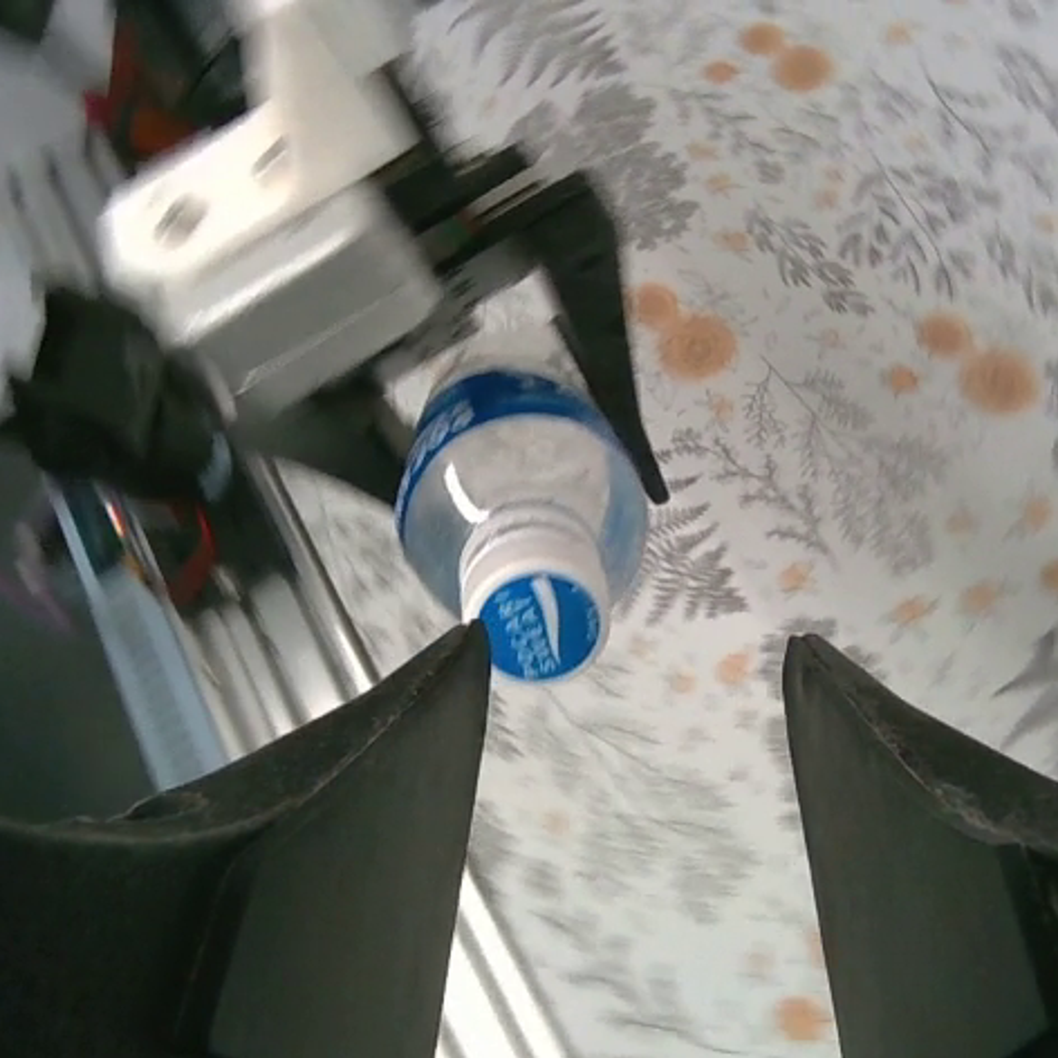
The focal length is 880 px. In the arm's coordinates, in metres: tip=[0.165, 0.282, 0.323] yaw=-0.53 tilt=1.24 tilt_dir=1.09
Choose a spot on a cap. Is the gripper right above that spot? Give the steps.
Cap: pixel (541, 622)
Where the gripper would land: (737, 796)
Gap right in the picture ≈ -0.021 m
Gap up in the picture ≈ 0.011 m
Picture right, in the arm's axes = (cos(yaw), sin(yaw)) = (cos(-0.53), sin(-0.53)) = (0.863, -0.506)
Picture up, in the arm's axes = (-sin(yaw), cos(yaw)) = (0.506, 0.863)
Move = gap right × picture right + gap up × picture up = -0.021 × (0.863, -0.506) + 0.011 × (0.506, 0.863) = (-0.013, 0.020) m
New position = tip + move = (0.165, 0.282) + (-0.013, 0.020) = (0.152, 0.302) m
Length of the move = √((-0.013)² + 0.020²) = 0.024 m
Lined up (within 0.02 m)? 0.024 ≥ 0.02, so no
